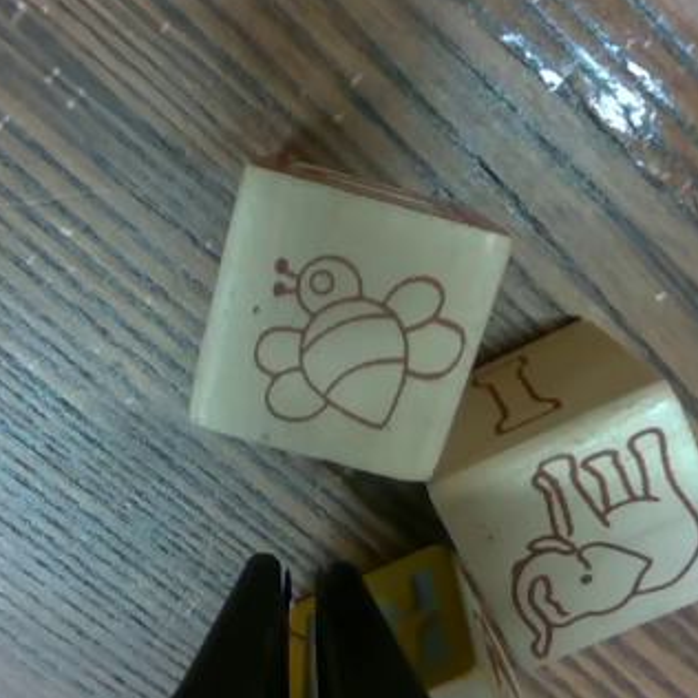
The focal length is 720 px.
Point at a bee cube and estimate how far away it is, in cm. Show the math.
Pixel: (358, 270)
Endpoints: (218, 286), (474, 355)
Size in the image = √((474 − 218)² + (355 − 286)²) = 265 px
True size ≈ 2.9 cm
Depth = focal length × true size / size in the image = 720 × 2.9 / 265 = 7.9 cm
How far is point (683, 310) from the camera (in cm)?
10.8
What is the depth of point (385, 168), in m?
0.103
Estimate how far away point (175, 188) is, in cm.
10.4
